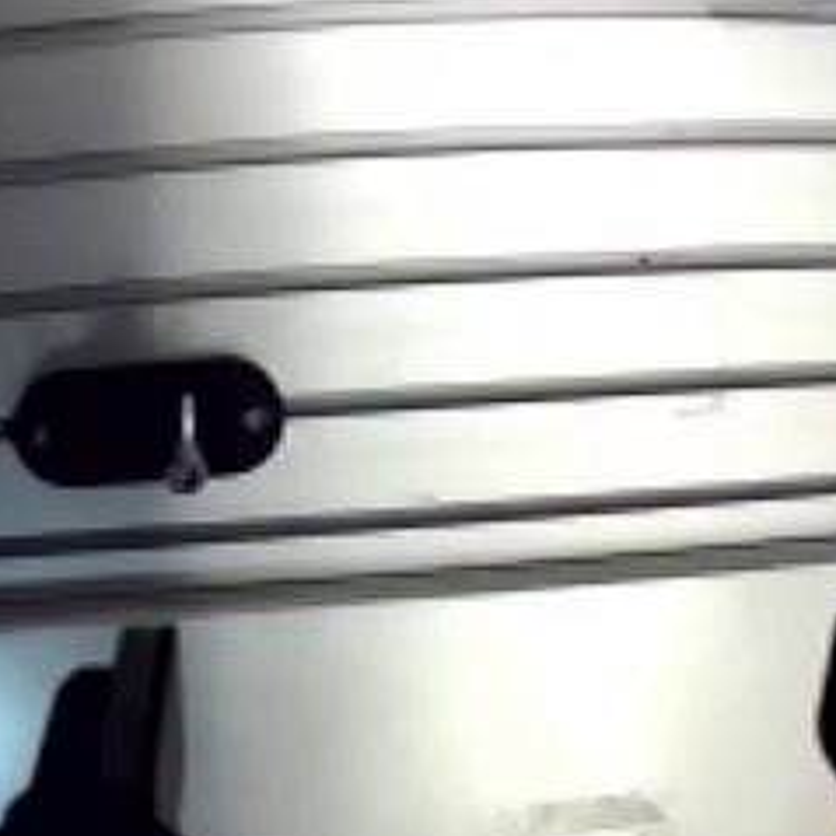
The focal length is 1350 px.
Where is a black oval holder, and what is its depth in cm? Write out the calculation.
Position in the image: (152, 421)
Edge pixels: (8, 437), (284, 416)
Size in the image = sqrt((284 - 8)^2 + (437 - 416)^2) = 277 px
Physical size: about 10.6 cm
Distance from the camera = focal length * physical size / size in the image = 1350 * 10.6 / 277 = 51.7 cm
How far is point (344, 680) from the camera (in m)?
0.556
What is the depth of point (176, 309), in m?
0.507
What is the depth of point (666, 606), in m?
0.550
